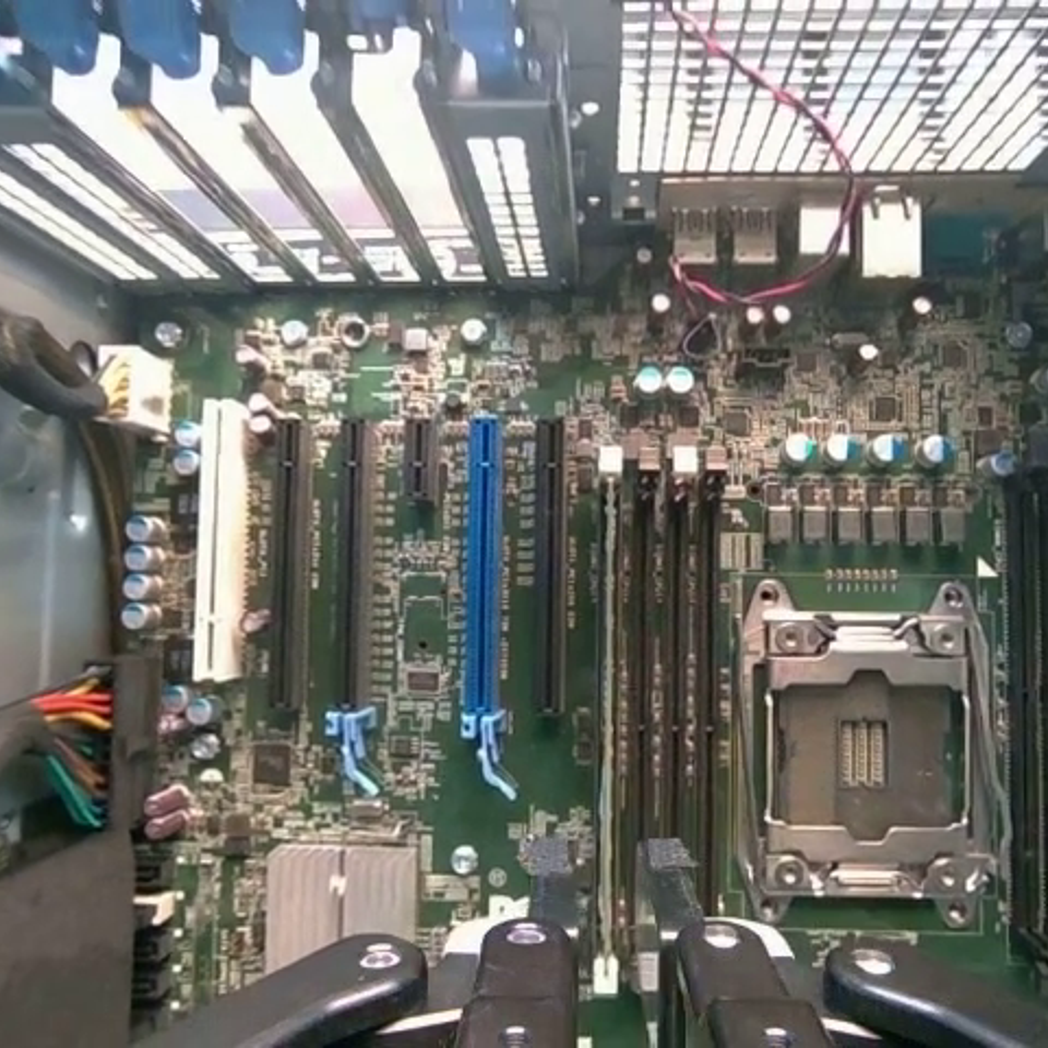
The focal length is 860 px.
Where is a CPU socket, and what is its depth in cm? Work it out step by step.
Pixel: (865, 791)
Endpoints: (866, 895), (869, 613)
Size in pixels = √((869 − 866)² + (895 − 613)²) = 282 px
Actual size ≈ 8.4 cm
Depth = focal length × actual size ÷ size in pixels = 860 × 8.4 ÷ 282 = 25.6 cm
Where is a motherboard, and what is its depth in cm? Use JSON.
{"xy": [778, 588], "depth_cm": 26.6}
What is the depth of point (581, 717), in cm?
26.6
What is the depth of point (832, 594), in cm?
26.5
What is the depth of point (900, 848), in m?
0.254
